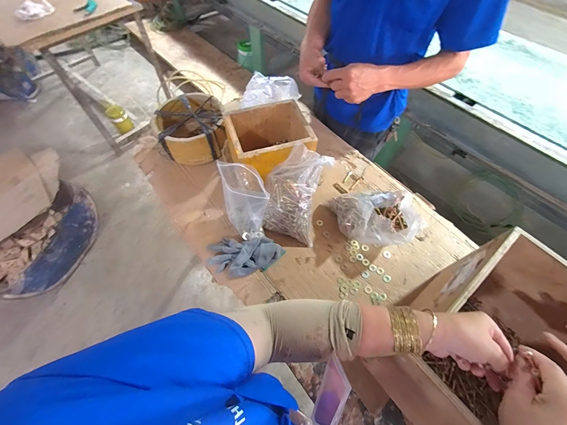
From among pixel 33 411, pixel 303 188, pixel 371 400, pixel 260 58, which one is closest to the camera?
pixel 33 411

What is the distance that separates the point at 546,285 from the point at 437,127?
3.759ft

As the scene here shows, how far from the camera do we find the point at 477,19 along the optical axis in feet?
1.91

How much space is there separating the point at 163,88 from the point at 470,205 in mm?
2419

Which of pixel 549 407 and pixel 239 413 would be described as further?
pixel 549 407

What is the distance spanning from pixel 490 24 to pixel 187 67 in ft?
7.75

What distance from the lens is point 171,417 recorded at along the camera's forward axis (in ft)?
0.55

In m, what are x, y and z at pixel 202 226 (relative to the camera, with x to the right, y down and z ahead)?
(-0.224, 0.039, 0.706)

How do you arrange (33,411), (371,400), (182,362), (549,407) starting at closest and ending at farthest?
(33,411)
(182,362)
(549,407)
(371,400)

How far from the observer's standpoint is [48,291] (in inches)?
54.64

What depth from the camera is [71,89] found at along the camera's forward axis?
1.53 meters

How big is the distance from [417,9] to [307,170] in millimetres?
448

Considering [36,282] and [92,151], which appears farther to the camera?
[92,151]

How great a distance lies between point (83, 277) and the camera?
1.47 metres

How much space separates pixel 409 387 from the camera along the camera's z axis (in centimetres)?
42.2

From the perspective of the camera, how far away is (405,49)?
661mm

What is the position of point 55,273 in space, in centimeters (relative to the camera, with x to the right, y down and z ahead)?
(-121.4, 32.7, 136.1)

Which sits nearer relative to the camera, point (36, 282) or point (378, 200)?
point (378, 200)

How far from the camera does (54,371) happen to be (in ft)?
0.52

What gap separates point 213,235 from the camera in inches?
27.47

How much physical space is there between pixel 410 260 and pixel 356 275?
0.16 meters

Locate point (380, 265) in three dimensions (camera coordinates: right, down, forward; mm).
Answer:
(254, 140, 668)

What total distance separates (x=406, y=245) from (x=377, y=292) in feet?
0.55
